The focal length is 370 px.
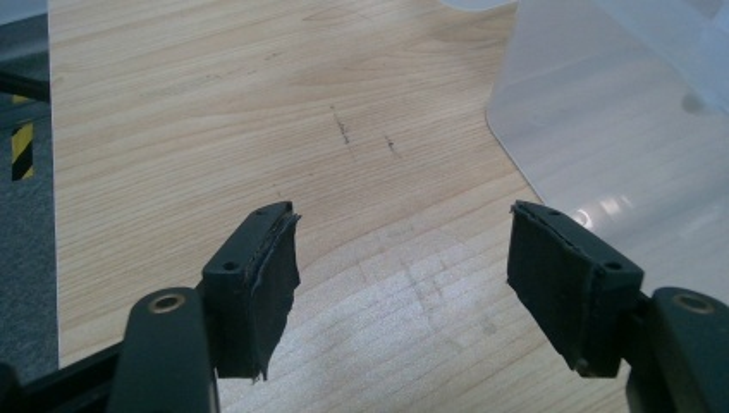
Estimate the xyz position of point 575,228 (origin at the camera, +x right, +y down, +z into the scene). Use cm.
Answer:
(4.7, 0.5, 8.4)

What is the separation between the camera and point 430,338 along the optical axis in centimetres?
15.2

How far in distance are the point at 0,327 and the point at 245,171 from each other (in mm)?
898

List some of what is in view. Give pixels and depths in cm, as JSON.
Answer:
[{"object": "table", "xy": [215, 112], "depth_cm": 21.3}]

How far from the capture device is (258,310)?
7.4 centimetres

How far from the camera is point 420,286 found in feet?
0.53

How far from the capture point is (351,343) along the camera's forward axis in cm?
15.2

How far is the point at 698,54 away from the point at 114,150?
0.808 ft

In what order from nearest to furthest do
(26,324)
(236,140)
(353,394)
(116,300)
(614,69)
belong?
(614,69)
(353,394)
(116,300)
(236,140)
(26,324)

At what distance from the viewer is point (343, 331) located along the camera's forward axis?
6.10 inches

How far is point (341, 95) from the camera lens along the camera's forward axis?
0.713 ft

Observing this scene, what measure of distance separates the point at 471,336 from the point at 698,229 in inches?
3.79

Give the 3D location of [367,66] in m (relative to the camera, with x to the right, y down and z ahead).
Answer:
(0.001, -0.085, 0.228)

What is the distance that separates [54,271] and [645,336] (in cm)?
102.3

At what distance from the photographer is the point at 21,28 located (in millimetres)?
1137

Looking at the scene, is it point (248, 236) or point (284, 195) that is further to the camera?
point (284, 195)

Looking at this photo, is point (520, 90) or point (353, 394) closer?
point (353, 394)

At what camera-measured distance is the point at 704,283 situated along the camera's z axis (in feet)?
0.52
